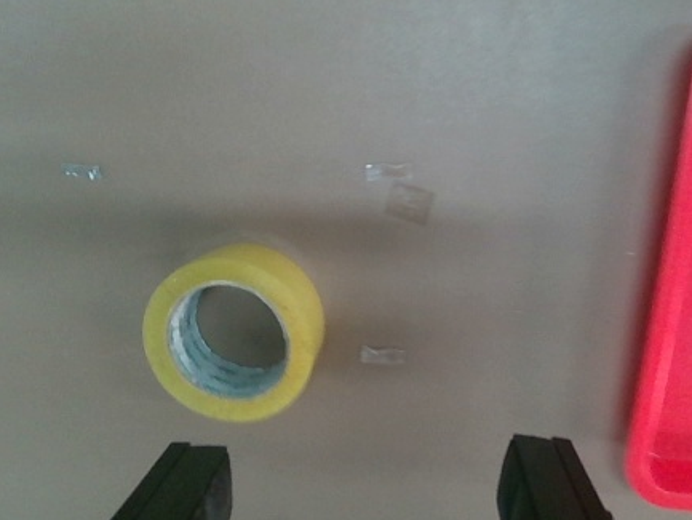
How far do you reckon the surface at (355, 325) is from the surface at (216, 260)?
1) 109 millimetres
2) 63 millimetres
1) 109 millimetres
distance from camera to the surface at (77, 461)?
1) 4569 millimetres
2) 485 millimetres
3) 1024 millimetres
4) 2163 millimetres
2) 485 millimetres
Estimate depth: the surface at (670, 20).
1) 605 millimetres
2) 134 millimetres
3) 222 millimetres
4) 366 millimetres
4) 366 millimetres
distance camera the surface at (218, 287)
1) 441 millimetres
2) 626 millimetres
1) 441 millimetres
